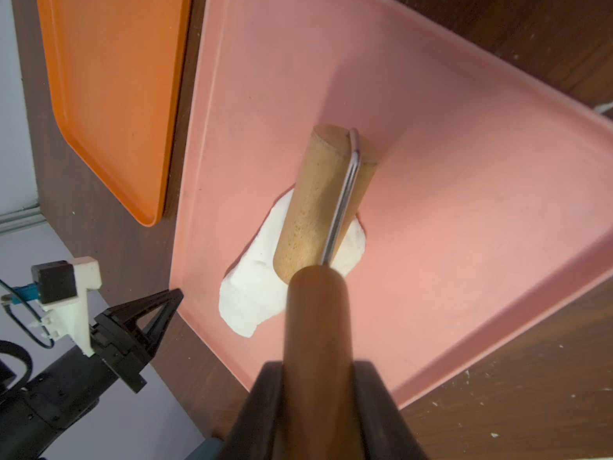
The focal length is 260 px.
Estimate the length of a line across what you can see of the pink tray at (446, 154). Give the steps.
Physical span ≈ 25.2 cm
Edges: (401, 406), (446, 30)
Span in pixels = √((446 − 401)² + (406 − 30)²) = 379 px
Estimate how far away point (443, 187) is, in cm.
15.7
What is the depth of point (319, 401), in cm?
6.7
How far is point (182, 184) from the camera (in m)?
0.271
